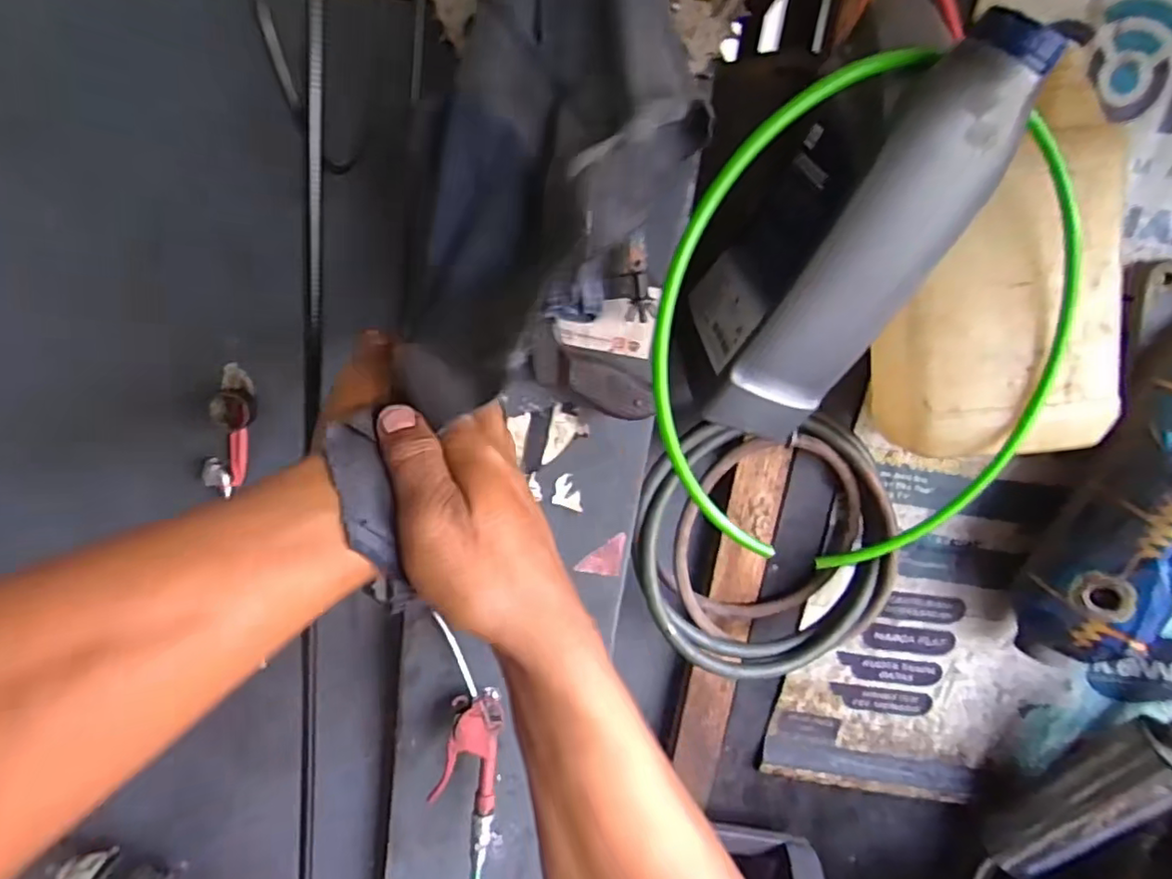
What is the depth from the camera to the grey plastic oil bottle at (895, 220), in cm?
46.3
